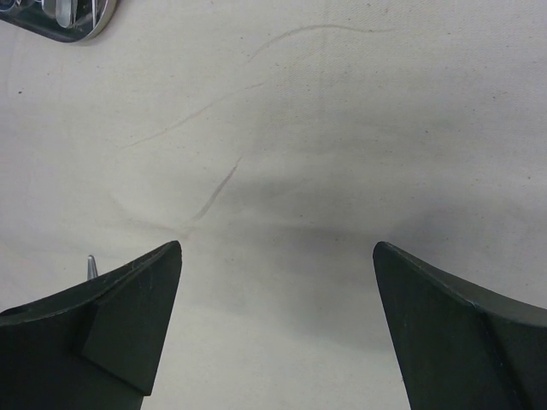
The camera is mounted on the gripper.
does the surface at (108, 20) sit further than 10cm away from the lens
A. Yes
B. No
A.

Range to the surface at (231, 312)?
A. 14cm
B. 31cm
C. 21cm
C.

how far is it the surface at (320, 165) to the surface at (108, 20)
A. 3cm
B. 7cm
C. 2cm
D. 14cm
D.

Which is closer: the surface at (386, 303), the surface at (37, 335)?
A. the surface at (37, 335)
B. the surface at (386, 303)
A.

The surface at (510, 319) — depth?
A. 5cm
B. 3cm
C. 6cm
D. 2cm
C.

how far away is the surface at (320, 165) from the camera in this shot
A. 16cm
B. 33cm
A.

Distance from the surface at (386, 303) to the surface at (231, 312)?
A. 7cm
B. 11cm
B.

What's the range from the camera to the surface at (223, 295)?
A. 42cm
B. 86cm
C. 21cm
C.

